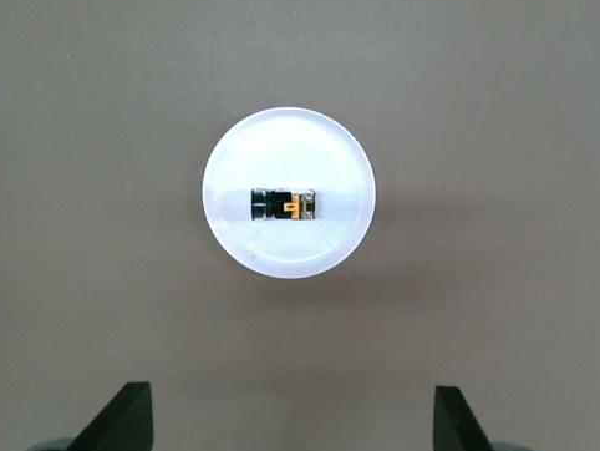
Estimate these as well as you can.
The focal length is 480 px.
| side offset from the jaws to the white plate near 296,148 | Left by 0.8 inches |
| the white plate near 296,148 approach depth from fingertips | 14.5 inches |
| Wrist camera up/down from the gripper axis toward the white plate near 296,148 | Up |
